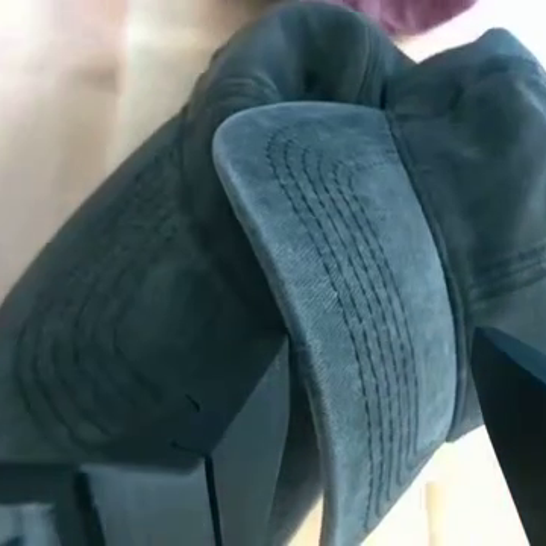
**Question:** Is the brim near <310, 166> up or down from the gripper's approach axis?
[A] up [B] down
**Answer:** A

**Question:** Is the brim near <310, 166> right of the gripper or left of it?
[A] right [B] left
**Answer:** B

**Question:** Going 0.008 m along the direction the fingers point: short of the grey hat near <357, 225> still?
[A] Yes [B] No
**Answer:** A

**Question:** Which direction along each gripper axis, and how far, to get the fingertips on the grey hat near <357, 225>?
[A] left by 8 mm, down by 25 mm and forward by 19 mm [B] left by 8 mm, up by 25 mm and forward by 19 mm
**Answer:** B

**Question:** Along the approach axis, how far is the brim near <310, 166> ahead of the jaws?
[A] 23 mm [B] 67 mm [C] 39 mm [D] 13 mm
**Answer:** A

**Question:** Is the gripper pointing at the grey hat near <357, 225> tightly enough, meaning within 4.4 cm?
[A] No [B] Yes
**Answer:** B

